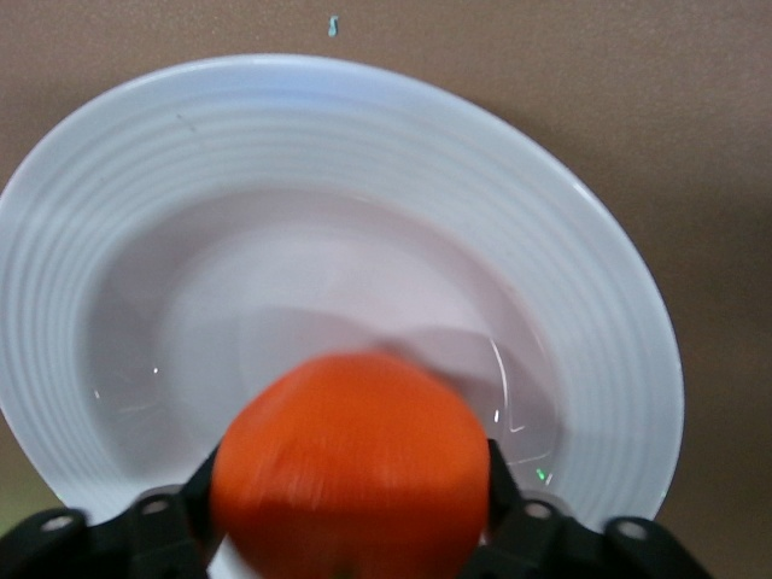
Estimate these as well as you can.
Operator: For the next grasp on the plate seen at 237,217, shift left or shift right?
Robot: Left.
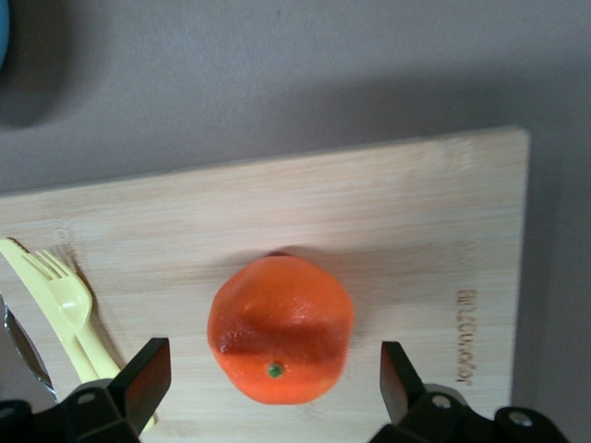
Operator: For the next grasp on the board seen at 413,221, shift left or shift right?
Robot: Right.
